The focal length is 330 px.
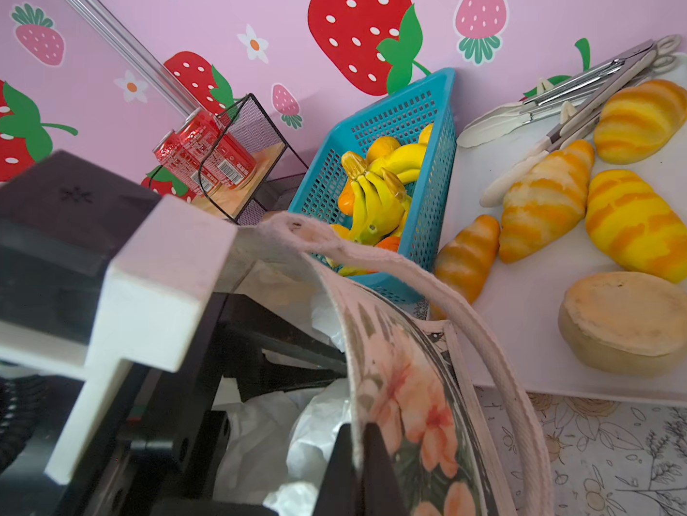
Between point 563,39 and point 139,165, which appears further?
point 139,165

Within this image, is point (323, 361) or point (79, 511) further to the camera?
point (323, 361)

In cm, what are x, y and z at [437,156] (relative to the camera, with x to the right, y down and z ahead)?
(11.6, -11.7, 39.4)

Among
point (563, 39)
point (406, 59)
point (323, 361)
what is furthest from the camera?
point (406, 59)

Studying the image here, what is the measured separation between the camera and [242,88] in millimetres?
708

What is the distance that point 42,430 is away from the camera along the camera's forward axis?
120 mm

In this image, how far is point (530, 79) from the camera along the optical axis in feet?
1.450

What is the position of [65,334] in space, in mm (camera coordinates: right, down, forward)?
(-58, 15, 71)

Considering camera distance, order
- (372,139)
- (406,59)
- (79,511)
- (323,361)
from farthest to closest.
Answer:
(372,139) → (406,59) → (323,361) → (79,511)

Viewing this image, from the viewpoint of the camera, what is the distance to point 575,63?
1.326 feet

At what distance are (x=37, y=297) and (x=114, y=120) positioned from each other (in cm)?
82.1

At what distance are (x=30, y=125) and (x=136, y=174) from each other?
17.2 centimetres

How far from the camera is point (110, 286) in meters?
0.066

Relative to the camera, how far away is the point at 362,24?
0.492 metres

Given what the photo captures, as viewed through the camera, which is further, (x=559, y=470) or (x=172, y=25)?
(x=172, y=25)

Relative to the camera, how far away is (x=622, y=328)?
0.212 metres

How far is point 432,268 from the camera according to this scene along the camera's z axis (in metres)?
0.398

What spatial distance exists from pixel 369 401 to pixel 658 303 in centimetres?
24.3

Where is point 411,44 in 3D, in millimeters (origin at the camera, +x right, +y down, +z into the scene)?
(103, -298, 481)

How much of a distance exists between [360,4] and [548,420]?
1.749 feet

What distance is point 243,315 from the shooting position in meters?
0.155

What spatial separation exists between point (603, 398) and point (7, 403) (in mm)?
337

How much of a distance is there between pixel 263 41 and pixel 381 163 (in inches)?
12.23
